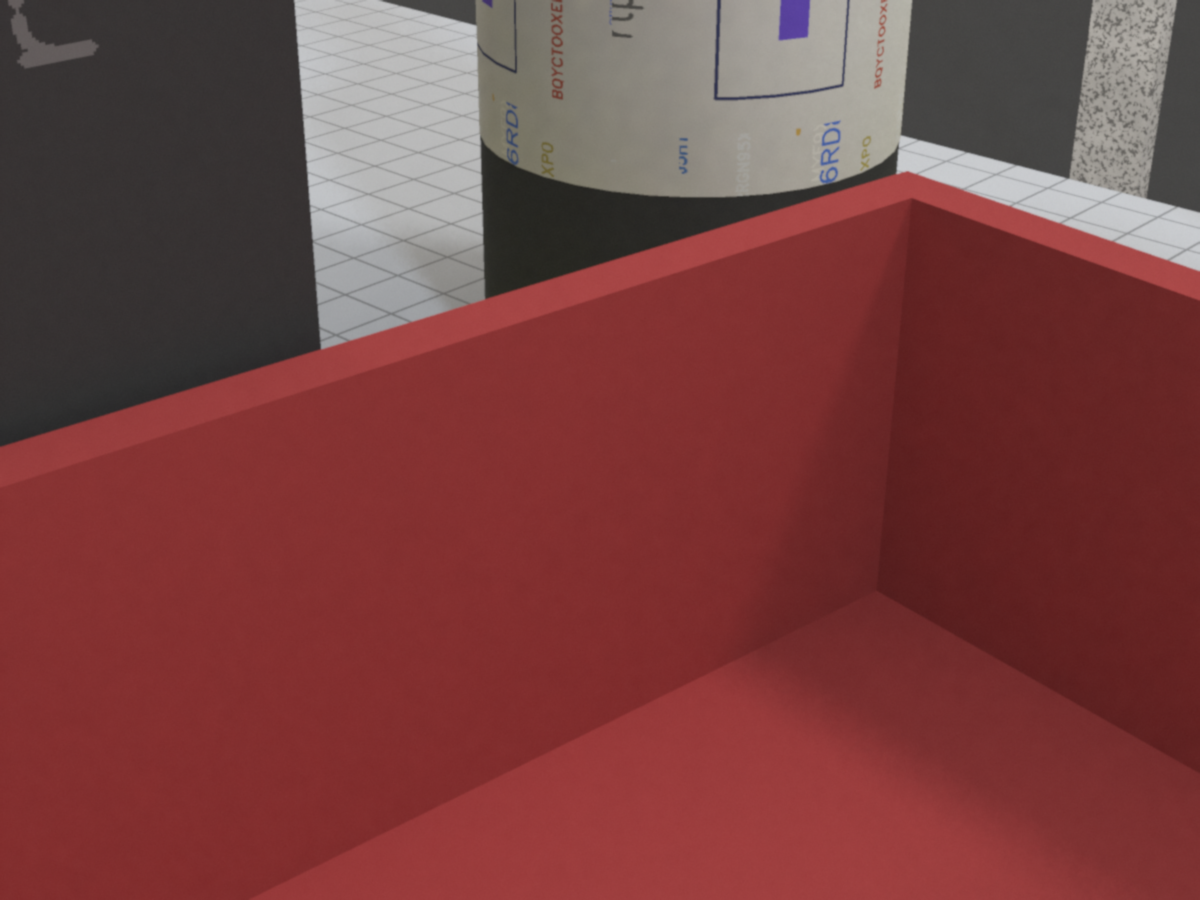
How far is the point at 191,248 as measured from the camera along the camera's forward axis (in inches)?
7.01

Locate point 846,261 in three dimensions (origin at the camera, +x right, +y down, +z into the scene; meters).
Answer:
(0.031, -0.024, 0.224)

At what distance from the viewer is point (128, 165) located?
0.17m

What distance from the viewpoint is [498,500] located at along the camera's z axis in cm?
20.0

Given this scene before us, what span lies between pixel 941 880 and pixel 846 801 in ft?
0.05

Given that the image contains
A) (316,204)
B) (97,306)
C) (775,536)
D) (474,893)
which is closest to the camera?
(97,306)

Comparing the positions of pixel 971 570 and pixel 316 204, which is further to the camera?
pixel 316 204

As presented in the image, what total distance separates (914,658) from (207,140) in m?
0.12

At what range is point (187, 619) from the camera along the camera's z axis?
0.585 ft

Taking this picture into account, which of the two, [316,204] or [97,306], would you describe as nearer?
[97,306]

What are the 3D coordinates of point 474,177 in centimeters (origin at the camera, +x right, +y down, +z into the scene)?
(-3.0, -6.5, 42.7)

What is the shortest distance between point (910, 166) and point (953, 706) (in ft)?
0.76

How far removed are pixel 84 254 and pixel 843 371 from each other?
0.333 feet

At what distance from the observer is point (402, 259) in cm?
38.0

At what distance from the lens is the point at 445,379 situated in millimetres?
188

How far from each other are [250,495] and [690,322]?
59mm

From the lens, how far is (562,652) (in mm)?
216

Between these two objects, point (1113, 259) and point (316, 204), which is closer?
point (1113, 259)

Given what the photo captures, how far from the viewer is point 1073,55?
12.523ft

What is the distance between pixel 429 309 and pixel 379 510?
0.562ft

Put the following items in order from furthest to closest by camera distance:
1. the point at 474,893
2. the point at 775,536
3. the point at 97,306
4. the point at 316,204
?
the point at 316,204 > the point at 775,536 > the point at 474,893 > the point at 97,306

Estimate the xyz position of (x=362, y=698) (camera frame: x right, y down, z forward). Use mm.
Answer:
(-26, 28, 198)

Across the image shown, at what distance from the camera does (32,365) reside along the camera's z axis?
6.72 inches
